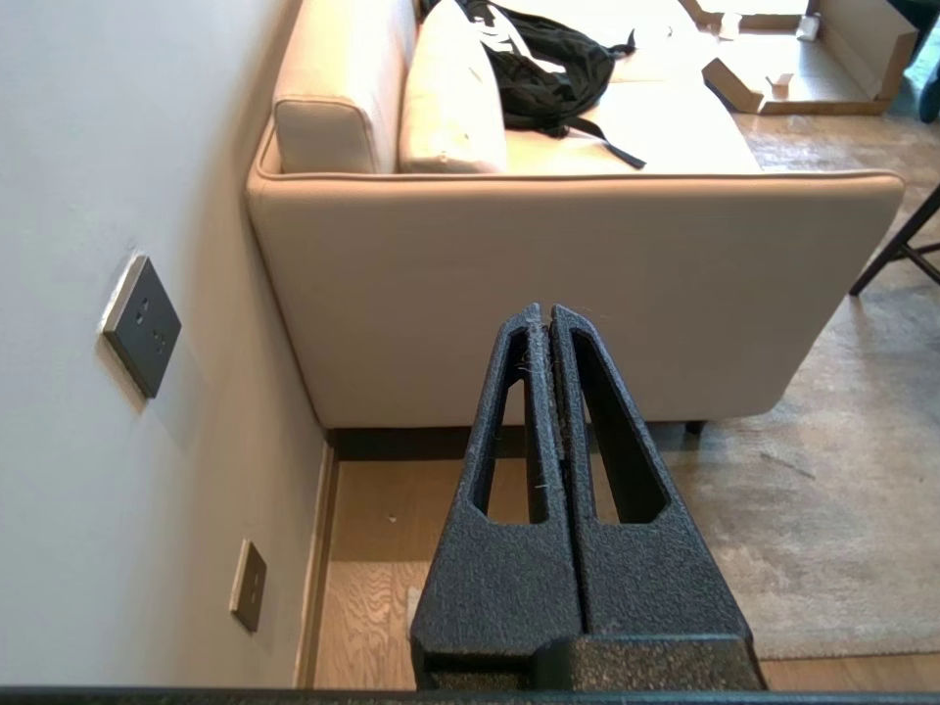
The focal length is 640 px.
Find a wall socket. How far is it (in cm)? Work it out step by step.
Pixel: (249, 579)
Edge pixels: (242, 624), (255, 548)
Apparent size = sqrt((255 - 242)^2 + (624 - 548)^2) = 77 px
True size: about 8.5 cm
Depth = focal length * true size / apparent size = 640 * 8.5 / 77 = 70.6 cm
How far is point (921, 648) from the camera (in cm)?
108.1
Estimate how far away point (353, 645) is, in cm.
106.8
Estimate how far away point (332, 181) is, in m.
0.759
